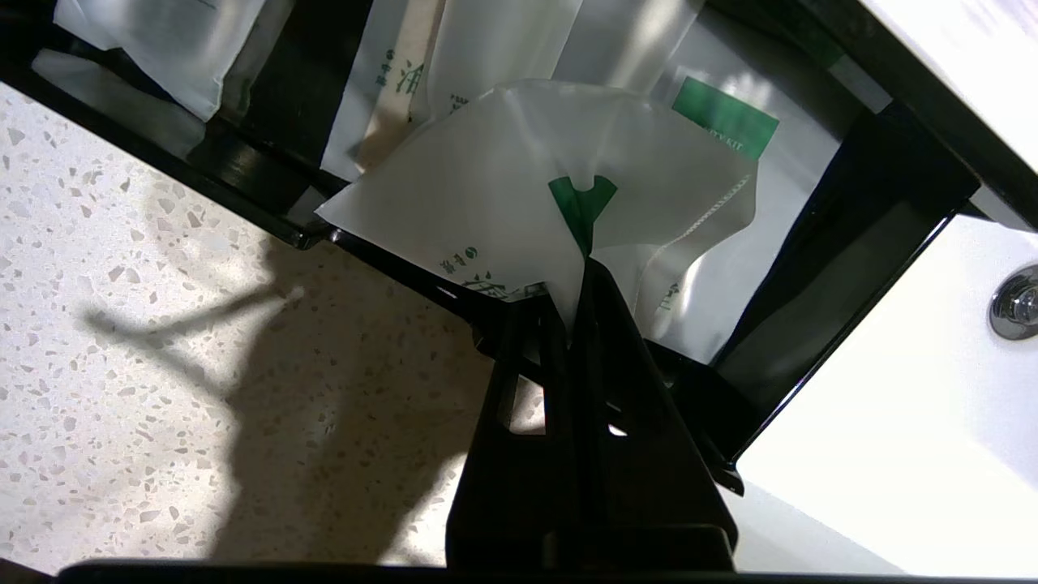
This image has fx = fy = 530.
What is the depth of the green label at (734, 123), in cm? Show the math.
Real span ≈ 2.8 cm
Endpoints: (678, 95), (768, 141)
Apparent span = √((768 - 678)² + (141 - 95)²) = 101 px
Distance from the camera = focal length · real span / apparent span = 530 · 2.8 / 101 = 14.7 cm
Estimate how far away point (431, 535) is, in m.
0.208
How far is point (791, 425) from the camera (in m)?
0.369
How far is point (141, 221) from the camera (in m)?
0.161
